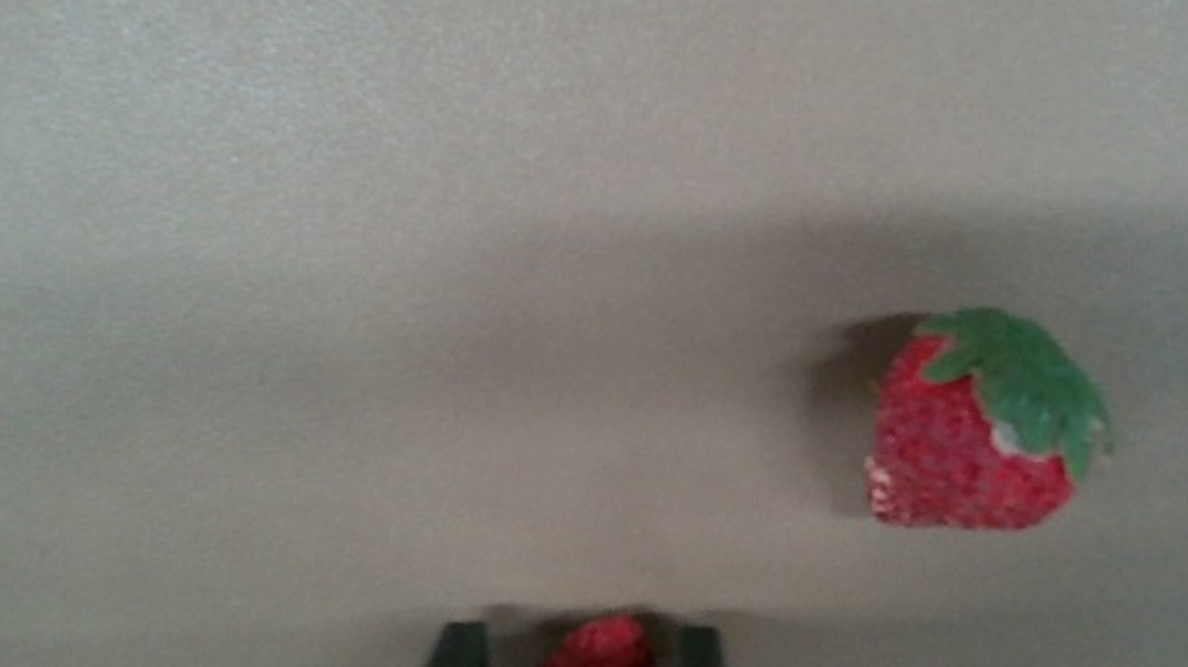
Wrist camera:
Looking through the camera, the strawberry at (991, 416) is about 5.0 inches away.
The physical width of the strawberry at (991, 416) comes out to 1.2 inches.
